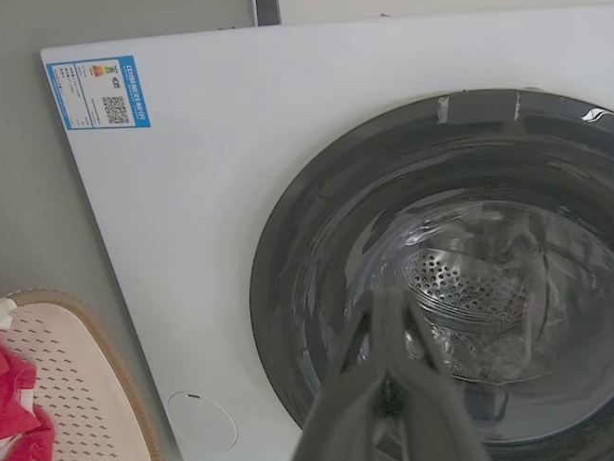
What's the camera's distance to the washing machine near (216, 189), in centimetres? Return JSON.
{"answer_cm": 50}
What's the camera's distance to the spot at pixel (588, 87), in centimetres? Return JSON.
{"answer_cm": 35}
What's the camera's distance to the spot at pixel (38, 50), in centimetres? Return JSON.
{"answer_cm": 54}
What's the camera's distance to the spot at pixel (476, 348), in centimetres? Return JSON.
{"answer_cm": 48}
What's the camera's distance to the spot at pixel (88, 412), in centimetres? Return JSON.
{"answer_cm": 49}
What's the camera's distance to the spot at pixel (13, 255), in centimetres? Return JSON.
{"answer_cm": 51}
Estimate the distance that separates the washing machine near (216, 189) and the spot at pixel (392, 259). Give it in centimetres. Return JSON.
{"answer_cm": 20}
